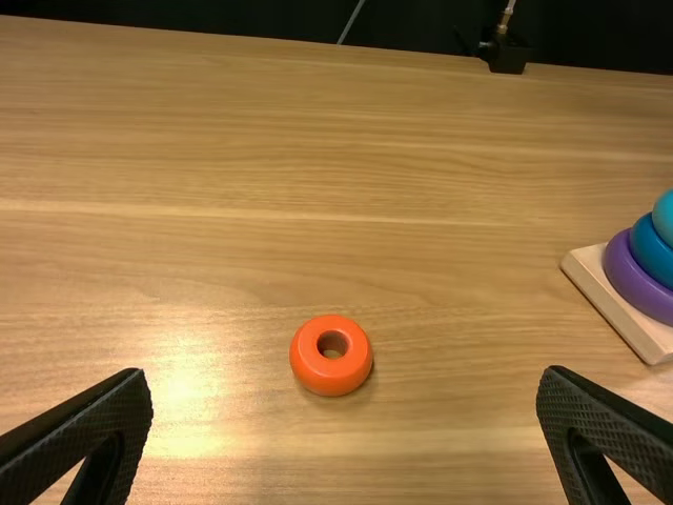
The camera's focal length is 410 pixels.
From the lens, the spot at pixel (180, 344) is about 223mm away.
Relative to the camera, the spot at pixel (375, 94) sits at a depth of 460mm.
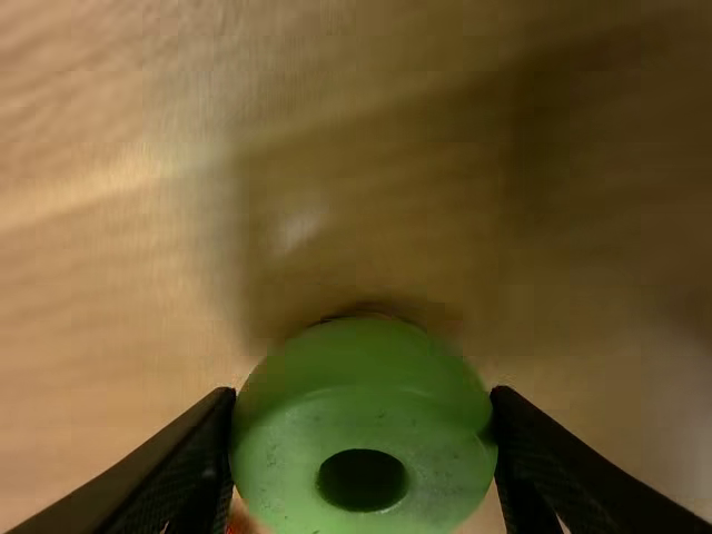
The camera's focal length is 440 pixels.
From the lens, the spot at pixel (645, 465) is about 127mm away.
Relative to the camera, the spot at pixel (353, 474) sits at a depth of 85mm.
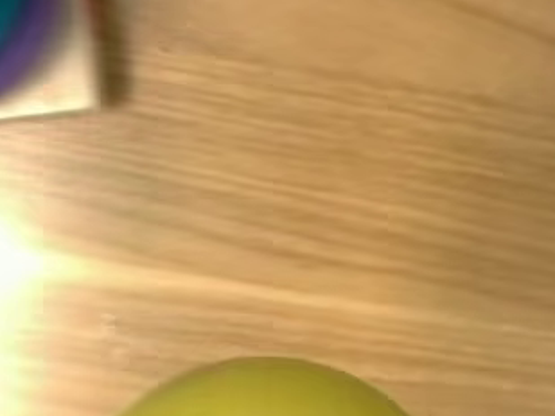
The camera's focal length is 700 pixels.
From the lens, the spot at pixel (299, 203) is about 247mm away.
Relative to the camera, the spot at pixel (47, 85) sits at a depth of 223mm.
